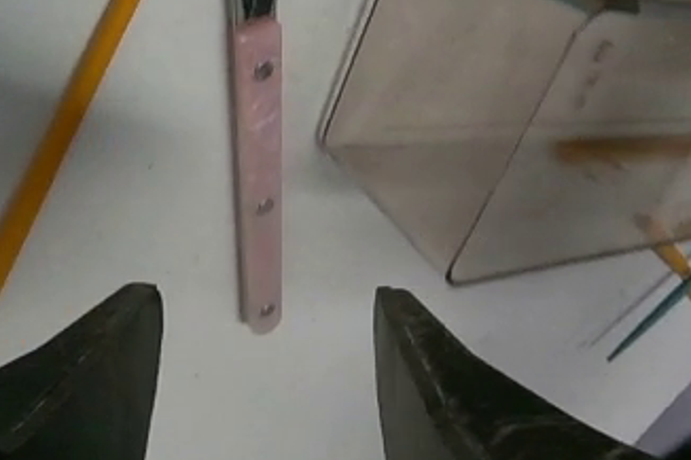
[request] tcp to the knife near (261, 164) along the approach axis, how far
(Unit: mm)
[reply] Ignoring sideways offset, the knife near (261, 164) is ahead of the fingertips along the approach axis by 73 mm.
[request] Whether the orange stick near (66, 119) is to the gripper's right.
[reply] No
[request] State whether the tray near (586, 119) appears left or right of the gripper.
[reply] Horizontally, the tray near (586, 119) is offset from the gripper to the right.
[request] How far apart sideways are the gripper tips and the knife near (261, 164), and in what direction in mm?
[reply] Seen from the wrist camera, the knife near (261, 164) is offset from the fingertips by 4 mm left.
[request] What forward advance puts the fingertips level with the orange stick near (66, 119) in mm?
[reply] To be level with the orange stick near (66, 119), the gripper must still advance 56 mm.
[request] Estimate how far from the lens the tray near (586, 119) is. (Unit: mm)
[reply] From where the picture was taken, the tray near (586, 119) is about 316 mm away.
